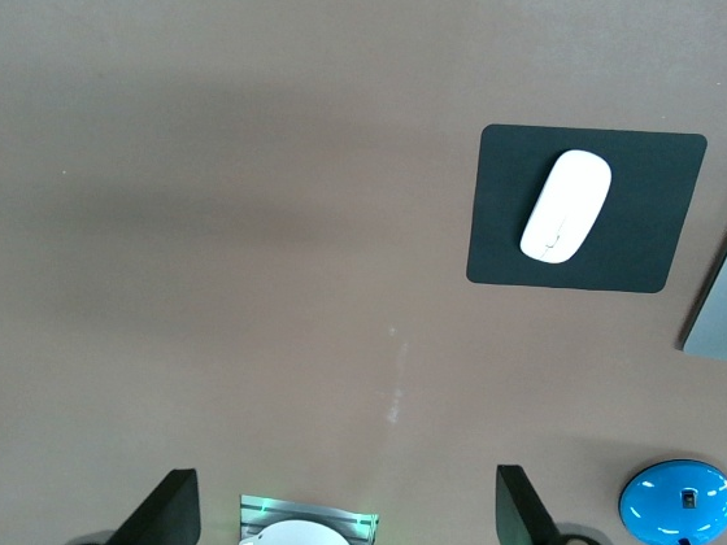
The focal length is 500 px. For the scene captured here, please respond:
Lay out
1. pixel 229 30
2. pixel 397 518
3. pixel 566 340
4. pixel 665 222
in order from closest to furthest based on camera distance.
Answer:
1. pixel 229 30
2. pixel 665 222
3. pixel 566 340
4. pixel 397 518

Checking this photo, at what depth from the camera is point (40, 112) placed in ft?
1.65

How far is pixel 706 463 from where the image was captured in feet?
1.96

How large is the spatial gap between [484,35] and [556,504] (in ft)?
1.90

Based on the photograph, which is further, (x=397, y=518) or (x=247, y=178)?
(x=397, y=518)

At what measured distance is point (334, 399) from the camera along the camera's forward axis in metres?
0.61

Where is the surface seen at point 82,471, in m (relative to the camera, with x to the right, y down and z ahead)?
(-0.394, 0.280, 0.707)

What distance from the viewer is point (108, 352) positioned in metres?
0.61

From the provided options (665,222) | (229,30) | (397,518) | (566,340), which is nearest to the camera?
(229,30)

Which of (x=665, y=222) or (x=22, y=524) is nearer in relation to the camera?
(x=665, y=222)

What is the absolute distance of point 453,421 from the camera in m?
0.61

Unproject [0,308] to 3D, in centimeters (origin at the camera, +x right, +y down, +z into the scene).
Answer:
(-42.7, 4.2, 60.3)

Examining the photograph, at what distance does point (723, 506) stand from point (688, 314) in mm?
277

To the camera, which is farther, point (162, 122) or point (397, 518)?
point (397, 518)

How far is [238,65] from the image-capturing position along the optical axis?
46.7cm

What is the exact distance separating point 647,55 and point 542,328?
0.28m

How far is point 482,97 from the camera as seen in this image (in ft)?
1.50

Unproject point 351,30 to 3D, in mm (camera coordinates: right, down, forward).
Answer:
(-11, -212, 446)

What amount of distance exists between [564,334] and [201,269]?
0.41 meters

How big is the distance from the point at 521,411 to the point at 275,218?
14.36 inches

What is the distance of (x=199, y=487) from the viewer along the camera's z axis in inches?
27.50

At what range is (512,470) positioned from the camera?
138mm

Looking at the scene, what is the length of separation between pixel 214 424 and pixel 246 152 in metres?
0.35
